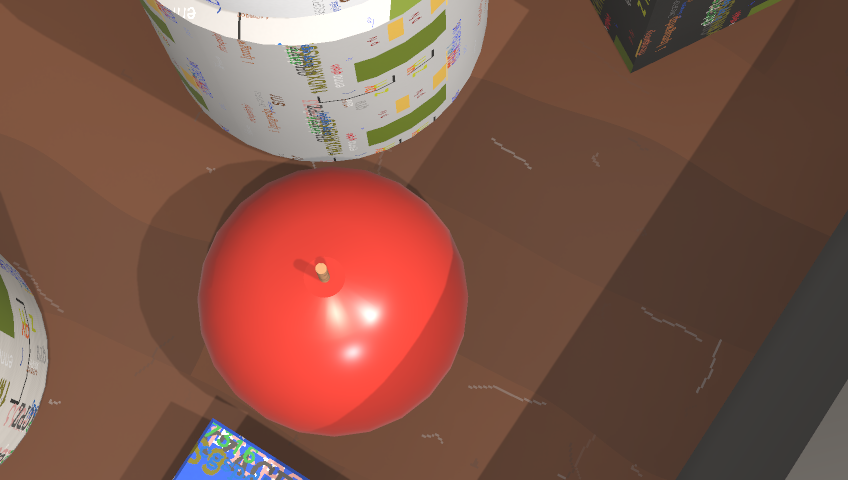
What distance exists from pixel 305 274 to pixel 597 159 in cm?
10.4

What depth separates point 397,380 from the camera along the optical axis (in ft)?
1.210

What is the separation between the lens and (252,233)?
1.213 ft

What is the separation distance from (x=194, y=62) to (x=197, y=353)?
0.287 ft

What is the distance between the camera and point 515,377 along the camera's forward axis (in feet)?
1.369

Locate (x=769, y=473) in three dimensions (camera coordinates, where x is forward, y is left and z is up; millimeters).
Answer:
(262, -57, -38)

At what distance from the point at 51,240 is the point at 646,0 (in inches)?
6.66

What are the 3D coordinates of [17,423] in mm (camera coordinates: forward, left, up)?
(400, 102, -46)

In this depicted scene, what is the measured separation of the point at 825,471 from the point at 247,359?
16.1cm

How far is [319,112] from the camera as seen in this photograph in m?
0.380

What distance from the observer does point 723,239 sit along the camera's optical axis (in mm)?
424

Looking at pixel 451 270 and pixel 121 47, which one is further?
pixel 121 47

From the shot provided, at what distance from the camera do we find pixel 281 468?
38.5 cm

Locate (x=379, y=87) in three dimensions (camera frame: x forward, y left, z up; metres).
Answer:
(0.372, 0.010, 0.036)

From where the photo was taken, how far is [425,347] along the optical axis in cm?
37.0

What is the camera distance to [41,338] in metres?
0.410

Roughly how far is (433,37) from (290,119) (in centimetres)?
4.5

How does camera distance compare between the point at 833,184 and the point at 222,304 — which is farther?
the point at 833,184

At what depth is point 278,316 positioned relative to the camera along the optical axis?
14.24 inches

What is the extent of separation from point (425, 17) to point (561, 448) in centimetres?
12.7

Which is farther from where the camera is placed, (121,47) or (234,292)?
(121,47)
